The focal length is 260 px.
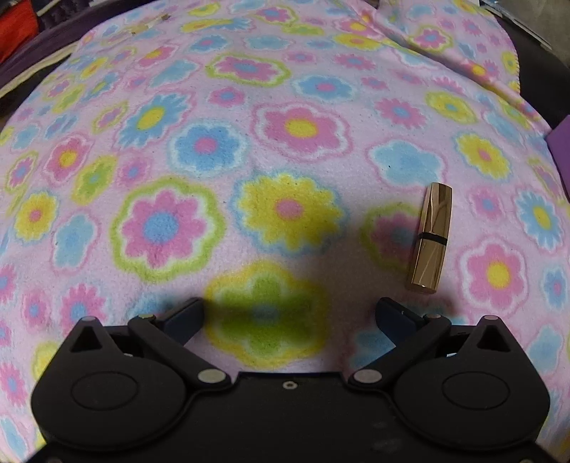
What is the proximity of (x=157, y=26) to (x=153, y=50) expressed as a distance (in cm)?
11.9

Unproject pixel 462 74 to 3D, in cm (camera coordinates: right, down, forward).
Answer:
(27.1, -25.6, 30.0)

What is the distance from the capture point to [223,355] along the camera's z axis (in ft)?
0.419

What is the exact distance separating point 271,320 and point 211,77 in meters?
0.208

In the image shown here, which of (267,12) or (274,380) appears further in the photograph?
(267,12)

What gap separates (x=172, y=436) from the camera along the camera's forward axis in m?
0.036

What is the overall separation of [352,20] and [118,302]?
444 millimetres

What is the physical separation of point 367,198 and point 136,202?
0.506 feet

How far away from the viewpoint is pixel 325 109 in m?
0.198

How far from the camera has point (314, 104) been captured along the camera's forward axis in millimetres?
200

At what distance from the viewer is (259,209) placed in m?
0.160

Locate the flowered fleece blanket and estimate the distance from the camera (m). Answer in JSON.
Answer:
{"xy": [285, 124], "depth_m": 0.187}

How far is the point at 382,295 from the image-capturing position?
0.143 m

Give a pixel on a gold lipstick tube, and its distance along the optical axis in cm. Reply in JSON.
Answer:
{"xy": [431, 236], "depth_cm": 14.5}

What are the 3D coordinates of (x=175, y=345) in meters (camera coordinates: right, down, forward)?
(-0.034, 0.032, 0.068)

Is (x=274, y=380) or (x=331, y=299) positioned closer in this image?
(x=274, y=380)

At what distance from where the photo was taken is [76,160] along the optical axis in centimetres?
18.4

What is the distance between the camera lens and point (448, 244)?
15.6 cm

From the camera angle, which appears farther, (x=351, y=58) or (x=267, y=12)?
(x=267, y=12)
